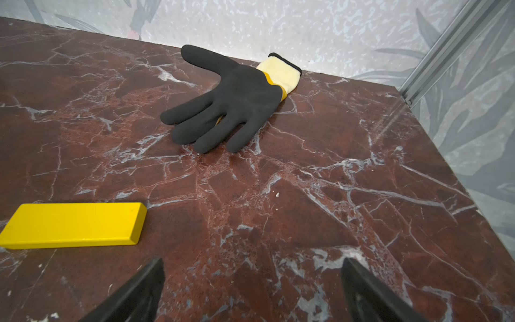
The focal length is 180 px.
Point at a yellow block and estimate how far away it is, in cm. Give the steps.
Pixel: (41, 225)
Endpoints: (73, 203), (73, 246)
Size in pixels = 246 - 203 = 43 px
Actual size ≈ 3.3 cm
Distance from the camera = focal length × actual size / size in pixels = 180 × 3.3 / 43 = 13.8 cm
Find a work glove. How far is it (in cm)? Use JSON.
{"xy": [244, 99], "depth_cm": 24.6}
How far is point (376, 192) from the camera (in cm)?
21.7
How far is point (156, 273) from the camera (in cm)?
8.8
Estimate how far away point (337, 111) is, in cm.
30.4
